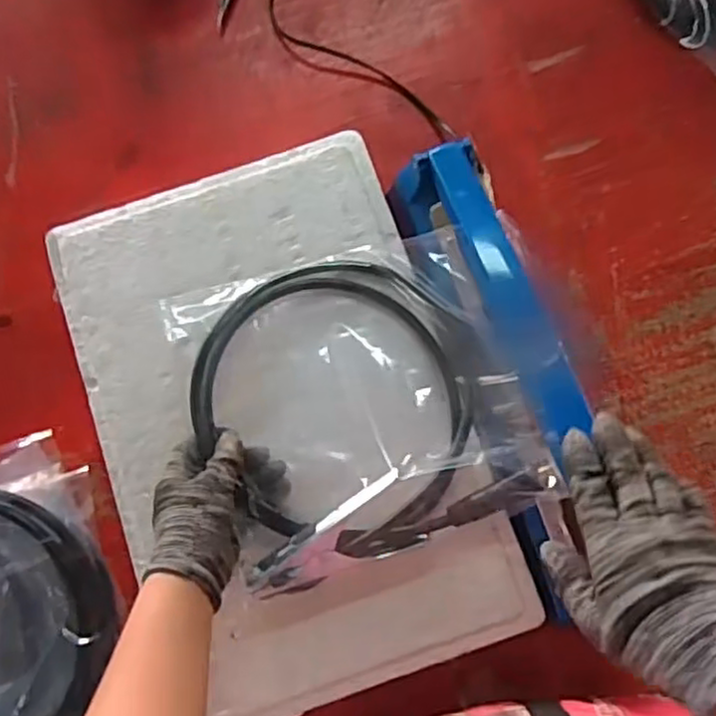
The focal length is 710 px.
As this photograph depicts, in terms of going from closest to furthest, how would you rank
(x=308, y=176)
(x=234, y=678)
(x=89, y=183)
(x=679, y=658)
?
(x=679, y=658) → (x=234, y=678) → (x=308, y=176) → (x=89, y=183)

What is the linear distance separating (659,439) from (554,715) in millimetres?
260

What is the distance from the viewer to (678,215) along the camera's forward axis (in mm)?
662

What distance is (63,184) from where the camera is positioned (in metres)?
0.658

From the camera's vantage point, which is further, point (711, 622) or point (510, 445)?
point (510, 445)

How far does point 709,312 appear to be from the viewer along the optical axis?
0.642 metres

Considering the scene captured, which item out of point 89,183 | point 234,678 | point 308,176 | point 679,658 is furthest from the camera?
point 89,183

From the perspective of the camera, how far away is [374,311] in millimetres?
573

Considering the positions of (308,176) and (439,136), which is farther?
(439,136)

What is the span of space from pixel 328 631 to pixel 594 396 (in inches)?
11.90

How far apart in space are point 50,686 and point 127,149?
1.528ft

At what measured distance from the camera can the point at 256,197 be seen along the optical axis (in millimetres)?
591

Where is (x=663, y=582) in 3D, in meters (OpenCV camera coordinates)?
(0.159, 0.117, 0.375)

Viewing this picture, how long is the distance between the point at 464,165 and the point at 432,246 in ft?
0.224

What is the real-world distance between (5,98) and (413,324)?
1.489 feet

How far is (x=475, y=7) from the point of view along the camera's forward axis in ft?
2.315

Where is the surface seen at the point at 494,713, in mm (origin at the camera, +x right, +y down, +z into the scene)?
(88, 231, 466)

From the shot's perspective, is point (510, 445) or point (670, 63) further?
point (670, 63)

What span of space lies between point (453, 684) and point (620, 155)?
0.490 m

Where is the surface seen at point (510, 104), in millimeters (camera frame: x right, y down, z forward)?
(146, -245, 691)

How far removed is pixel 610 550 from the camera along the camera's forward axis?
399mm

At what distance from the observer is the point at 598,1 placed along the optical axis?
2.259ft

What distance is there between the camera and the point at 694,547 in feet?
1.286
